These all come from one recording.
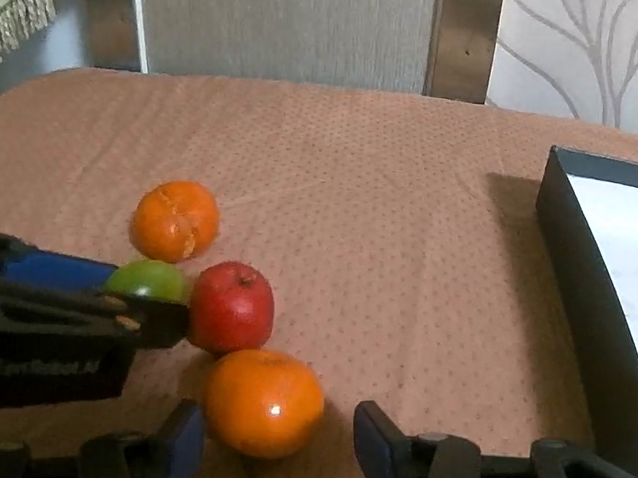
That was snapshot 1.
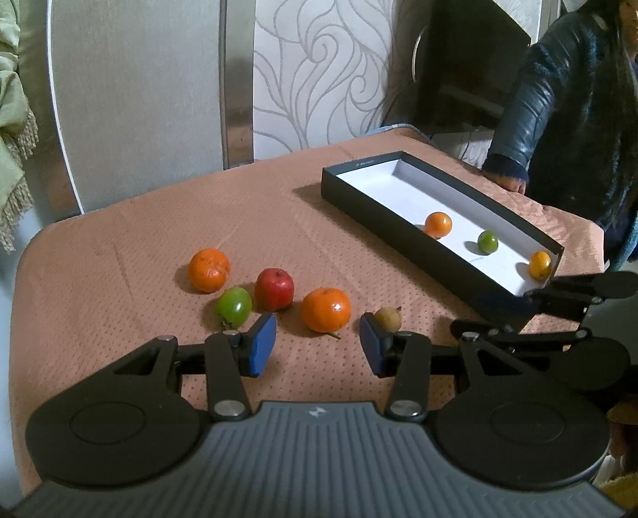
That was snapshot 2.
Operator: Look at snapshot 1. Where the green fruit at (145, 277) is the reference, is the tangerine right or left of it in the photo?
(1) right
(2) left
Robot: 1
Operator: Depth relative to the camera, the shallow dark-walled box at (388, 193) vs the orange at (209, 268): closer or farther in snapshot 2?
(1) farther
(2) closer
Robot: 1
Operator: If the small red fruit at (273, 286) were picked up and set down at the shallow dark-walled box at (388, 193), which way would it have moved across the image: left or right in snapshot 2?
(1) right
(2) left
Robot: 1
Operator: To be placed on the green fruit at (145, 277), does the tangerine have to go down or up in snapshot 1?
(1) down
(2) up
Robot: 2
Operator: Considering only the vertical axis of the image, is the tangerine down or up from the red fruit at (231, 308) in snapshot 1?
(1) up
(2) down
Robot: 2
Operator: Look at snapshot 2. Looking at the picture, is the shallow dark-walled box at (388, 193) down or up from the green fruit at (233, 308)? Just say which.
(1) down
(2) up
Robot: 2
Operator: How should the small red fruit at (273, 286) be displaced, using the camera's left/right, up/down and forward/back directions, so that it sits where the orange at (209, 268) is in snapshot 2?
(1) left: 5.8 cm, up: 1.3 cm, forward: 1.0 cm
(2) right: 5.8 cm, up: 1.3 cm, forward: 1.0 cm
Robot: 1
